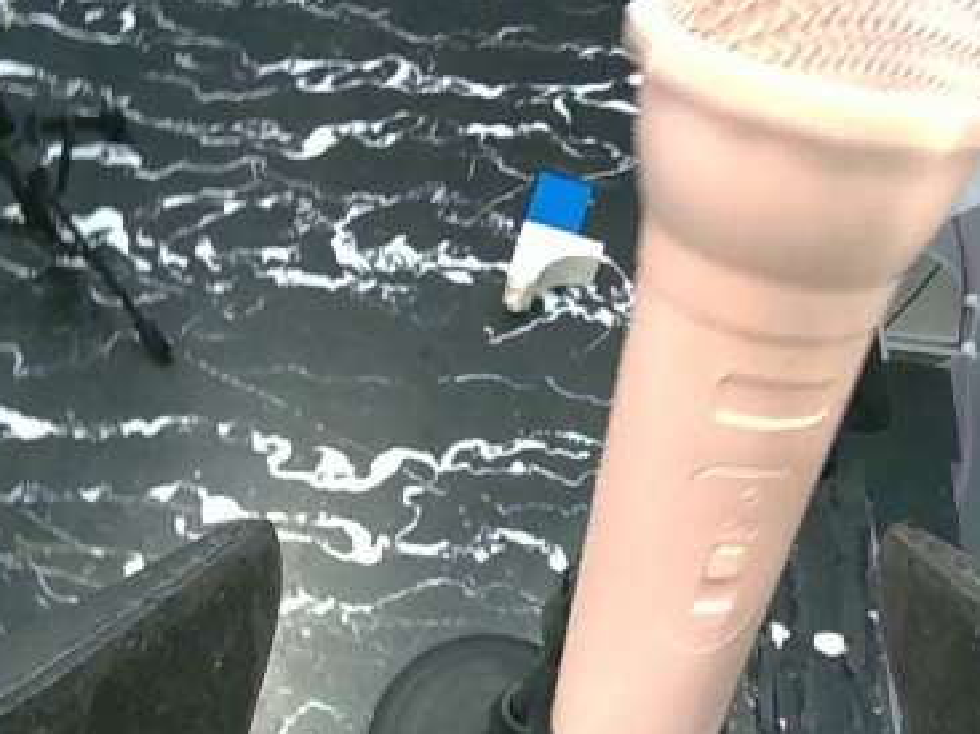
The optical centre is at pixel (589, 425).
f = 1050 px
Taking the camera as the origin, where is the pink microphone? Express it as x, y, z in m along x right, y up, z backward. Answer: (0.027, 0.044, -0.113)
